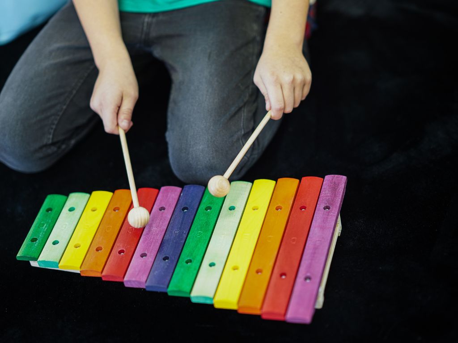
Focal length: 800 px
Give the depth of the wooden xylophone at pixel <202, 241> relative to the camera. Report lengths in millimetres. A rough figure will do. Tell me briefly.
Approximately 1005 mm.
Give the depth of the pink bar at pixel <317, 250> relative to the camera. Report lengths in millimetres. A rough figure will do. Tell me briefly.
Approximately 957 mm.
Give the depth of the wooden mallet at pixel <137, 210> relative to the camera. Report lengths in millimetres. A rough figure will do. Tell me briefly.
Approximately 1022 mm.
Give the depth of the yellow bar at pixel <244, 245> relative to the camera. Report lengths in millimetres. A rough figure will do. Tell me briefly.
Approximately 986 mm.
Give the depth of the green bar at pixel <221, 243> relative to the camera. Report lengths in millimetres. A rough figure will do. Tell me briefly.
Approximately 996 mm.
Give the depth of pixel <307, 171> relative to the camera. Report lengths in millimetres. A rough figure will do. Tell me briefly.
Approximately 1195 mm.
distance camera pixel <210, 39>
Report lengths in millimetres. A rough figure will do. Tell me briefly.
Around 1198 mm.
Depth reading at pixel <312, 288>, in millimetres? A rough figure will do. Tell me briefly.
Approximately 925 mm.
